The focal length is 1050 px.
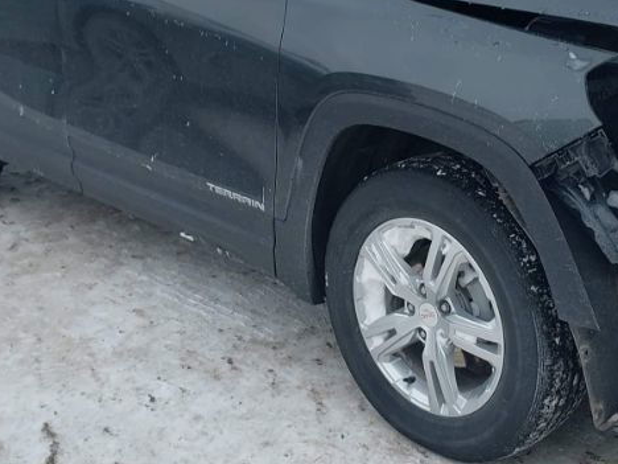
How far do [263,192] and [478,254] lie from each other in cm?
77

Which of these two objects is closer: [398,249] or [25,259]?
[398,249]

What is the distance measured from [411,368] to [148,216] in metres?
1.15

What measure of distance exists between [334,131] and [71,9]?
126 centimetres

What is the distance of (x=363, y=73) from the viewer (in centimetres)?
265

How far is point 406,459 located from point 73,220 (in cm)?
222

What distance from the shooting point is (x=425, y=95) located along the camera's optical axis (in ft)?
8.29

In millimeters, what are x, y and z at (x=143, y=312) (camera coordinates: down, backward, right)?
(275, -3732, -571)

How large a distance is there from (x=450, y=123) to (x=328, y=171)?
1.63 ft

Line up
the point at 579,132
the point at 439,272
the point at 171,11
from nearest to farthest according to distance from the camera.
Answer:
the point at 579,132 → the point at 439,272 → the point at 171,11

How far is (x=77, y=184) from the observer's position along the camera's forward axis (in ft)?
12.7

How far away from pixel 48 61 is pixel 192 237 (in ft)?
2.83

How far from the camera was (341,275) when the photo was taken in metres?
2.93

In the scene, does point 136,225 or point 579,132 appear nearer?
point 579,132

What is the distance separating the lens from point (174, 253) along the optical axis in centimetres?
421

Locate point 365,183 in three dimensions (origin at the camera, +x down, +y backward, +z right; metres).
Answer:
(-0.13, -2.82, 0.15)

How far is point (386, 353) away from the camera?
290cm

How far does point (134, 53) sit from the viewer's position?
3349 mm

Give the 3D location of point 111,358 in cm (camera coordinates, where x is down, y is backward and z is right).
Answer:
(40, -344, -62)

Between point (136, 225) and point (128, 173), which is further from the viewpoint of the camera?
point (136, 225)

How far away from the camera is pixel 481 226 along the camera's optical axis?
2.53m

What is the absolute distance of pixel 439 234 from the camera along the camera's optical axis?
265 cm

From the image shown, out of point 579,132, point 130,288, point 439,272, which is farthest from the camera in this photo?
point 130,288
